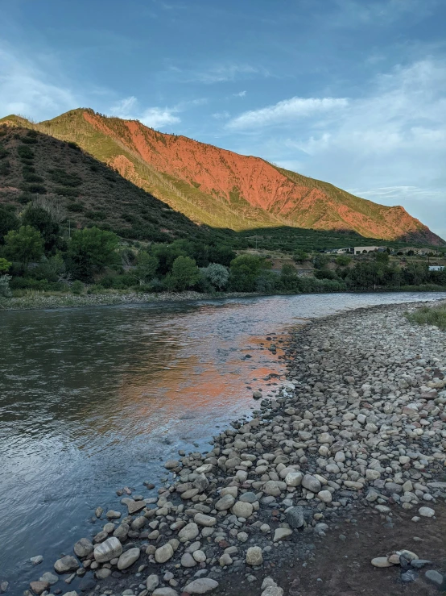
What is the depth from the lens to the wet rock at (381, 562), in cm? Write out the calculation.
Edge pixels: (371, 563), (389, 561)
Actual span parallel to the image plane ≈ 18.6 cm
Apparent span = √((389 - 371)² + (563 - 561)²) = 18 px
Focal length ≈ 390 px
Depth = focal length × actual span / apparent span = 390 × 18.6 / 18 = 403.0 cm
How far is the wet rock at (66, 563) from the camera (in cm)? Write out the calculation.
Edge pixels: (54, 570), (77, 560)
Actual span parallel to the image plane ≈ 27.3 cm
Apparent span = √((77 - 54)² + (570 - 560)²) = 25 px
Depth = focal length × actual span / apparent span = 390 × 27.3 / 25 = 425.9 cm
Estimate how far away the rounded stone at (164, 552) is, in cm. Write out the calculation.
Edge pixels: (154, 559), (173, 549)
Actual span parallel to the image plane ≈ 23.9 cm
Apparent span = √((173 - 154)² + (559 - 549)²) = 21 px
Depth = focal length × actual span / apparent span = 390 × 23.9 / 21 = 443.9 cm
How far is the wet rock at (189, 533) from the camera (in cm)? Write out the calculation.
Edge pixels: (178, 534), (198, 534)
Actual span parallel to the image plane ≈ 24.8 cm
Apparent span = 198 - 178 = 20 px
Depth = focal length × actual span / apparent span = 390 × 24.8 / 20 = 483.6 cm
